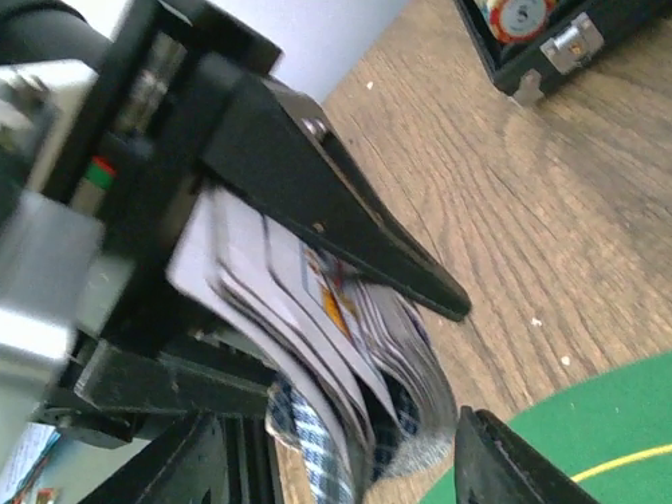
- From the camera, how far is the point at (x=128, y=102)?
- About 11.0 cm.
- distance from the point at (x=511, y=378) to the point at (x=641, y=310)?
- About 7.0 cm.
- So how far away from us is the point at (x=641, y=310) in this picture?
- About 23.6 cm.
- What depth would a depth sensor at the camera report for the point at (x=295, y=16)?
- About 55.4 cm.
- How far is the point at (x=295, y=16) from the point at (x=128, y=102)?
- About 49.5 cm.
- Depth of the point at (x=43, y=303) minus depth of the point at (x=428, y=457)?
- About -5.1 cm.
